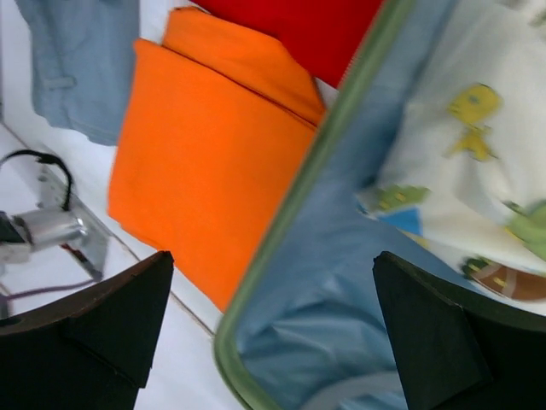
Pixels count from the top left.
How far is point (253,148) from where the picture was taken? Approximately 313 millimeters.
What's the distance from my viewpoint to point (207,196)? Approximately 368 millimeters.
Which is at a greater distance from the camera, point (49,78) or point (37,363)? Point (49,78).
how far between point (526,260) and point (207,196) Approximately 286 millimeters.
